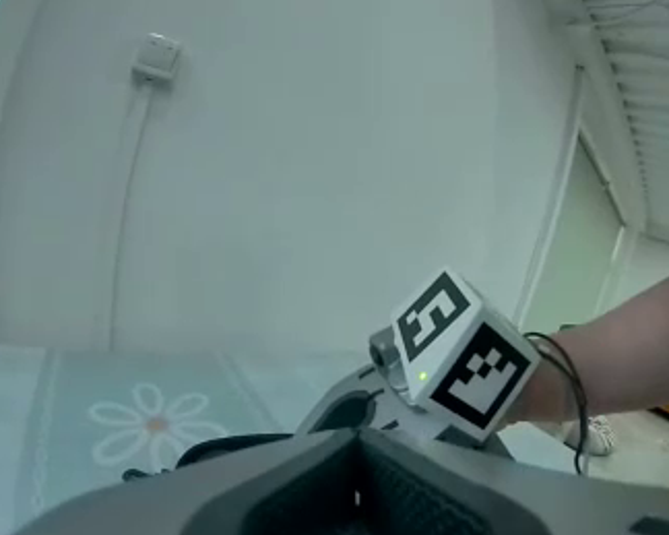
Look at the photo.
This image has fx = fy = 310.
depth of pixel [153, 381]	0.375 m.
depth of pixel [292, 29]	0.634 m.
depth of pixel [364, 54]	0.739 m.
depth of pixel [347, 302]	0.932 m.
